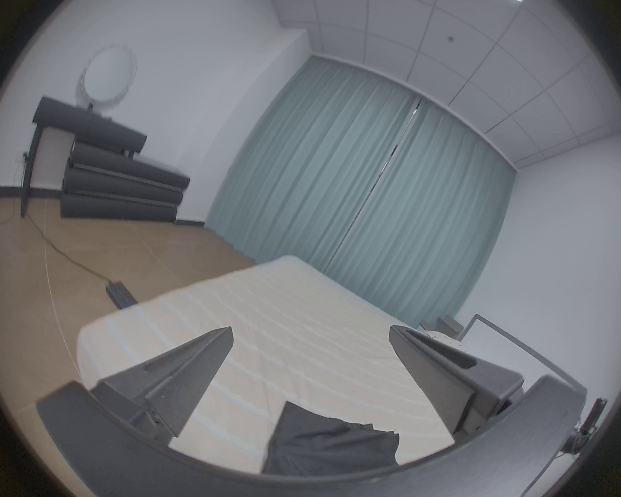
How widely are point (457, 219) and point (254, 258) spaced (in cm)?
233.9

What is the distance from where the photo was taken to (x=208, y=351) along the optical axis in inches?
2.71

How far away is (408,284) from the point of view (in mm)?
1668

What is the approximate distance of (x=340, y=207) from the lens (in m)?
1.73

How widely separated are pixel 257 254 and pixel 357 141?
168.8 cm

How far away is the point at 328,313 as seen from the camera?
840 millimetres

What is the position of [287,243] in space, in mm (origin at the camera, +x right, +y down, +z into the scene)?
(-249, -58, 1854)

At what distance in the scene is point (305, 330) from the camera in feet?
1.96

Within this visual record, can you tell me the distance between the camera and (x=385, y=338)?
88.4 cm

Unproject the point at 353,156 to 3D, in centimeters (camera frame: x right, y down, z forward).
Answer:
(45.4, -98.0, 166.3)

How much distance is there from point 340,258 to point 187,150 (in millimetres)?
2091

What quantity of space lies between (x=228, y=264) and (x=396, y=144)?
2176 millimetres

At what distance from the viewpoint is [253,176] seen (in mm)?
1877

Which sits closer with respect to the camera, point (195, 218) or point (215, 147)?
point (215, 147)

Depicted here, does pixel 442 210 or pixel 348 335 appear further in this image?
pixel 442 210

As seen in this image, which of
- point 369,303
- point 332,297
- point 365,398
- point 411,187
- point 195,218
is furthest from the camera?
point 195,218

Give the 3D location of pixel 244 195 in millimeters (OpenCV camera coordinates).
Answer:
(-787, -631, 1916)

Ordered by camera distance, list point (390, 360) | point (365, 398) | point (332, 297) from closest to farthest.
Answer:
point (365, 398), point (390, 360), point (332, 297)

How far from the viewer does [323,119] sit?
1.68m

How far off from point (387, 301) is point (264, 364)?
1.67m

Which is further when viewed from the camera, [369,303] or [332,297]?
[369,303]

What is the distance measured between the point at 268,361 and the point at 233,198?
1988 millimetres

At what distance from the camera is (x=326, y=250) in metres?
1.78
